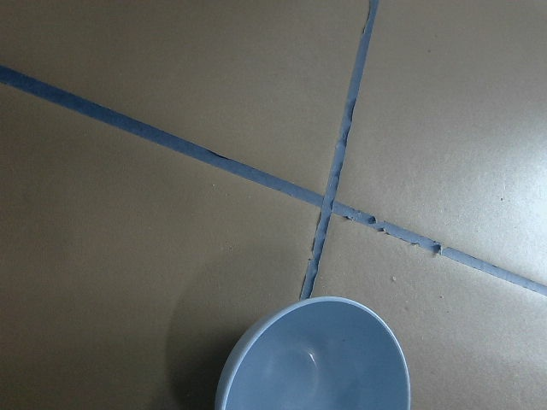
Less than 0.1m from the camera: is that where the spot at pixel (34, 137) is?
no
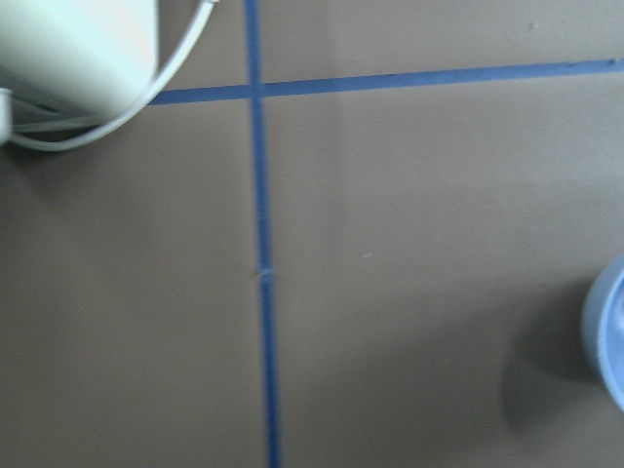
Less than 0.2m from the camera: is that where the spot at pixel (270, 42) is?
no
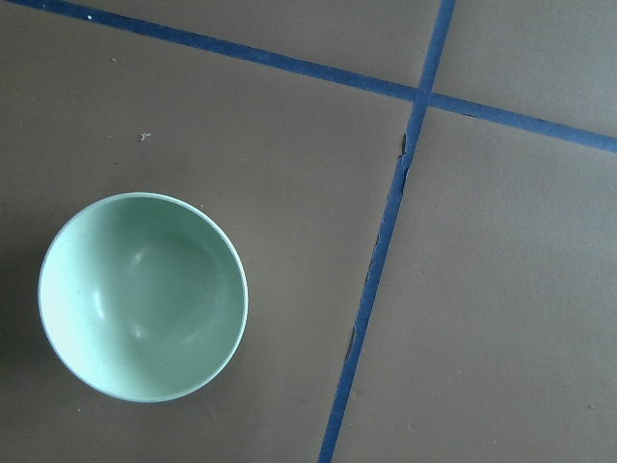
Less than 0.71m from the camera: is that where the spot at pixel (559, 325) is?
yes
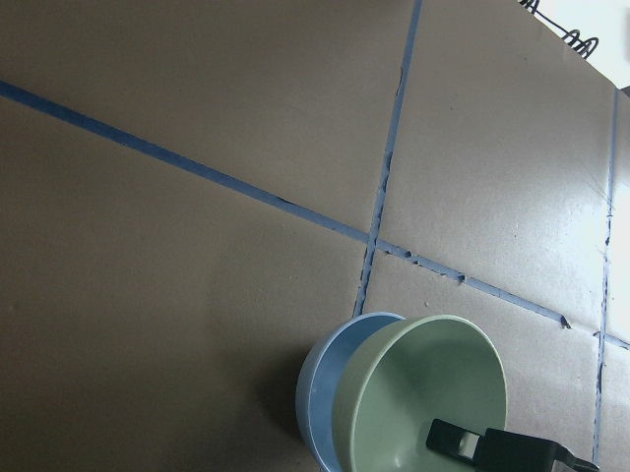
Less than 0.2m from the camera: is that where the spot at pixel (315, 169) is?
no
